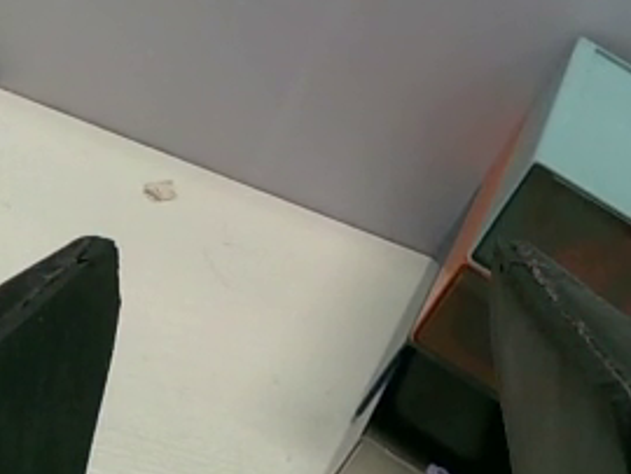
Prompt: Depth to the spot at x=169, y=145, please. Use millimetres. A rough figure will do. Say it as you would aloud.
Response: Seven hundred fifty-nine millimetres

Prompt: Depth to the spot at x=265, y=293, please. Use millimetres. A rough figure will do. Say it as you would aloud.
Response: Six hundred eighty-eight millimetres

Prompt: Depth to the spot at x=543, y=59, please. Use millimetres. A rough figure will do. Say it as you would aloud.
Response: Six hundred ninety-one millimetres

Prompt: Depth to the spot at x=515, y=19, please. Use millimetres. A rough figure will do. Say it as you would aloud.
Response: Six hundred seventy-one millimetres

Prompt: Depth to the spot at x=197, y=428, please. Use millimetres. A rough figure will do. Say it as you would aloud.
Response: Five hundred seventy-three millimetres

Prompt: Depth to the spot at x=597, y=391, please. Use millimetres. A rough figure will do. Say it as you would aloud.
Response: Eighty-nine millimetres

